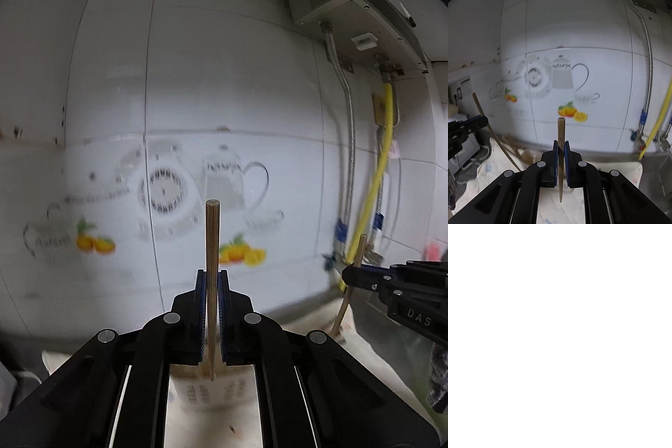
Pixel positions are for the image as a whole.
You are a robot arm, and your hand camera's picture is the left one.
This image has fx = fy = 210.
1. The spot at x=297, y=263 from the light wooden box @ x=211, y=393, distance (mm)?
Roughly 309mm
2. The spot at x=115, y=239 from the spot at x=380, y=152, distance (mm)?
Roughly 662mm
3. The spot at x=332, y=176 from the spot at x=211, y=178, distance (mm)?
Roughly 266mm
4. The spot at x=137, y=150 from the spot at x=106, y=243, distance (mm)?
Roughly 148mm
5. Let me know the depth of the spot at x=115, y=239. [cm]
Roughly 29.3cm
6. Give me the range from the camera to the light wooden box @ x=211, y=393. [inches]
Roughly 10.5in
